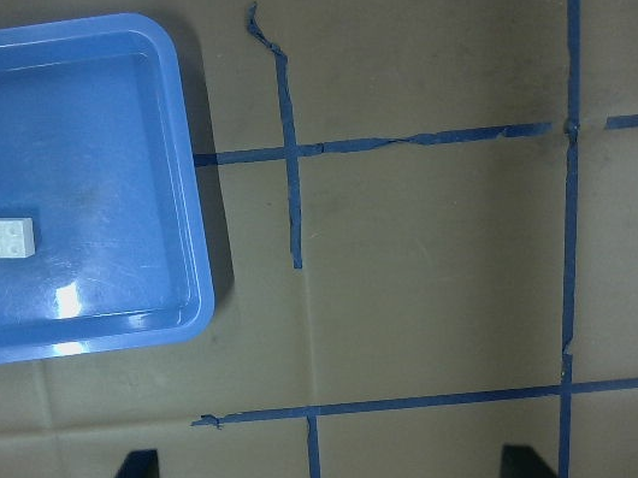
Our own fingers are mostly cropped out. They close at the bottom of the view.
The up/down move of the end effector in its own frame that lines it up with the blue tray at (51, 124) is 6 inches up.
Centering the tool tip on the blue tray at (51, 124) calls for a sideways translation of 8 inches left.
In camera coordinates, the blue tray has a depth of 18 inches.
